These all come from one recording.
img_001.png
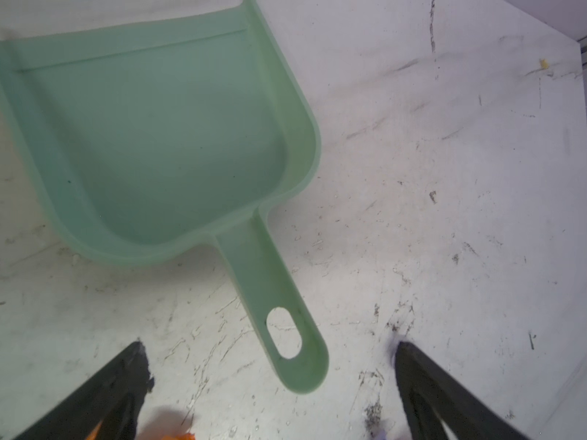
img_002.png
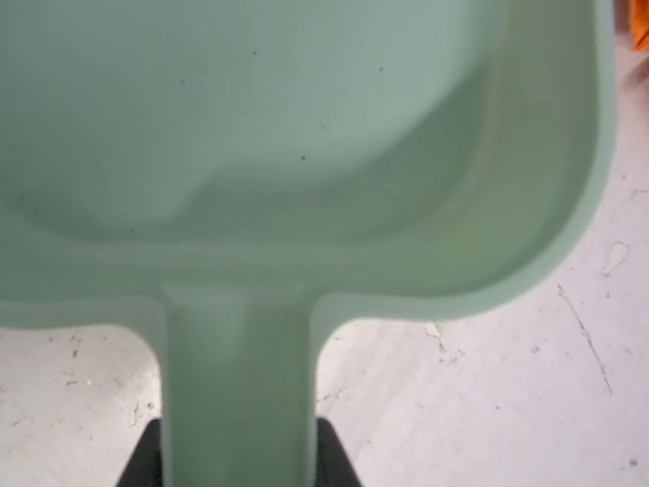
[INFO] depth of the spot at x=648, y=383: 18.3 centimetres
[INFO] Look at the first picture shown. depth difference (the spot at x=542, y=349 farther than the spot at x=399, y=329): 7.2 centimetres
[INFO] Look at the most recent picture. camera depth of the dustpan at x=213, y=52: 10.5 centimetres
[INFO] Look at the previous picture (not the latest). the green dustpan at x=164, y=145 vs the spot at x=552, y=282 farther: The spot at x=552, y=282
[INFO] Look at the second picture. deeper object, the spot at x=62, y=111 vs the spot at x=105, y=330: The spot at x=105, y=330
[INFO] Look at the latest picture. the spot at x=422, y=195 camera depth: 12.1 centimetres
